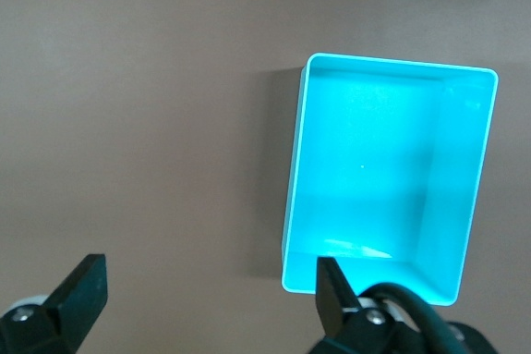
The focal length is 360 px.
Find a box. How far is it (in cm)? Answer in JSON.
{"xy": [383, 178], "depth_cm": 56.0}
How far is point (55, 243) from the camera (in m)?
0.58
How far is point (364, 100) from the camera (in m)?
0.54
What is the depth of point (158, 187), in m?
0.57
